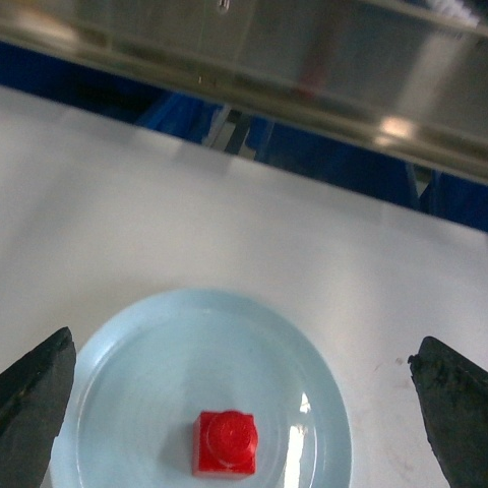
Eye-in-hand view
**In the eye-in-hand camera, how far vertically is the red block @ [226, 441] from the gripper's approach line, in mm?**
112 millimetres down

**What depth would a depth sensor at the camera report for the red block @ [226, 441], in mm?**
202 millimetres

